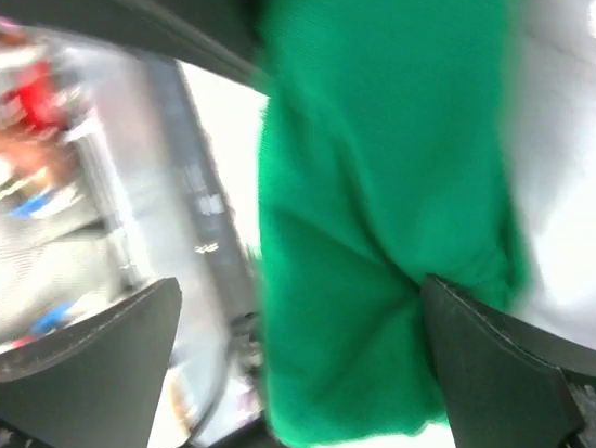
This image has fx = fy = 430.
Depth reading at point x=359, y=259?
Approx. 12.6 cm

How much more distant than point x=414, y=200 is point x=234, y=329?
Approx. 29.2 cm

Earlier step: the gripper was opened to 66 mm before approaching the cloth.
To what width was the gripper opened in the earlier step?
66 mm

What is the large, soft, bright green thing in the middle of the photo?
A piece of cloth, possibly a shirt

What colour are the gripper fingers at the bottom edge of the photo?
Dark grey or black

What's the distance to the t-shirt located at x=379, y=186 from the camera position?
Approx. 11.2 cm

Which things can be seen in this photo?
A green cloth, two dark gripper fingers, a pale surface, and a blurry background with red, brown and blue items.

